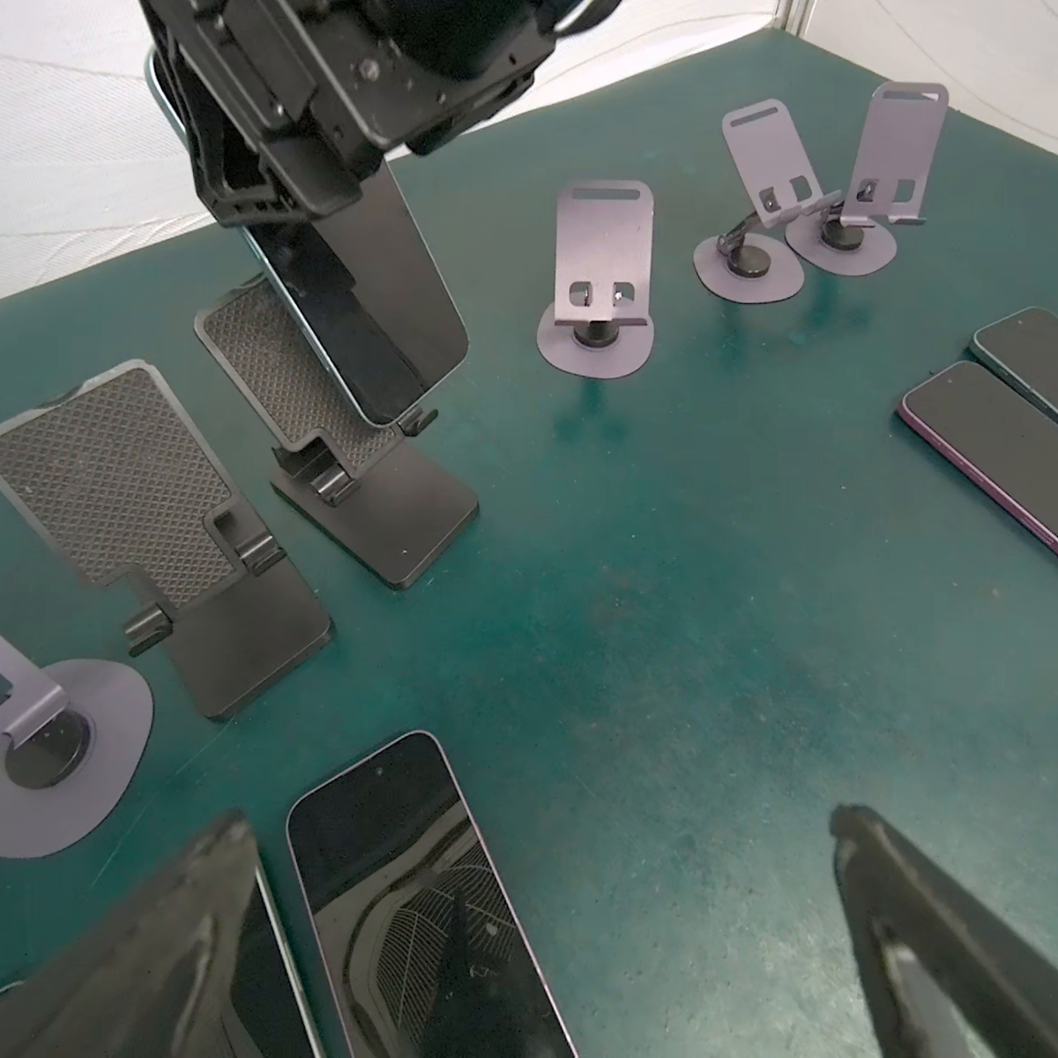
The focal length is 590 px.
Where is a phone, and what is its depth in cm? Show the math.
Location: (438, 982)
Endpoints: (325, 967), (503, 890)
Apparent size = sqrt((503 - 325)**2 + (967 - 890)**2) = 194 px
Actual size ~ 7.4 cm
Depth = focal length * actual size / apparent size = 590 * 7.4 / 194 = 22.5 cm
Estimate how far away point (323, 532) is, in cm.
33.9
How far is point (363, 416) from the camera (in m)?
0.27
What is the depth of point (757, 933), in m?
0.24
